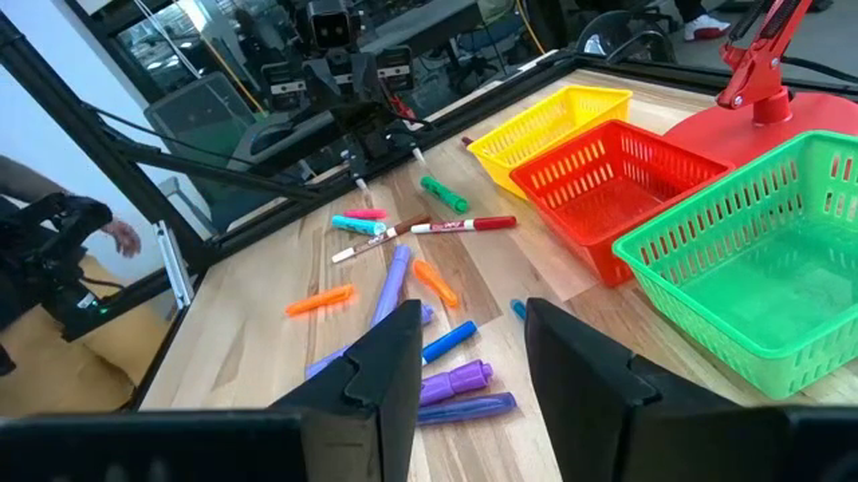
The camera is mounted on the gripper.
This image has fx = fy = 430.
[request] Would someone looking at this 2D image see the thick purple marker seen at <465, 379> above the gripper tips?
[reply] No.
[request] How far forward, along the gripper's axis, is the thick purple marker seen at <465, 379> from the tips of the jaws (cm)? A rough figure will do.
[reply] 15 cm or so.
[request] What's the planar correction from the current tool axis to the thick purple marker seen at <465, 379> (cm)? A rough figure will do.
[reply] It's 1 cm right and 14 cm down.
